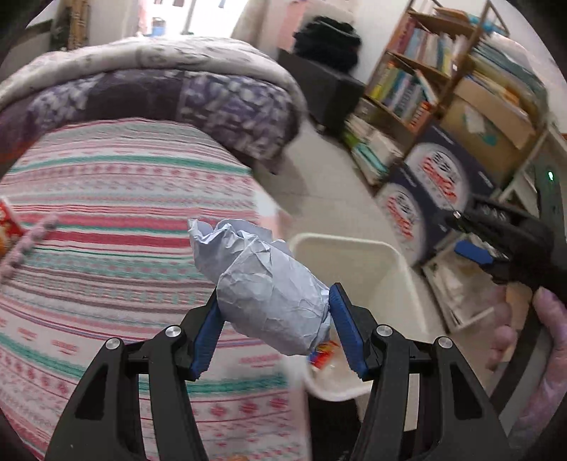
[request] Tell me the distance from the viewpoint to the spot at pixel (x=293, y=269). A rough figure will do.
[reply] 11 centimeters
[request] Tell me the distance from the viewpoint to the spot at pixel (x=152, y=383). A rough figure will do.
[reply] 4 centimeters
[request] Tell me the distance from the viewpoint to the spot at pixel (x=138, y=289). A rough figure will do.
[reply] 19 centimeters
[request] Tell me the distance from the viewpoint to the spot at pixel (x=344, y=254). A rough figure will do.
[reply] 35 centimeters
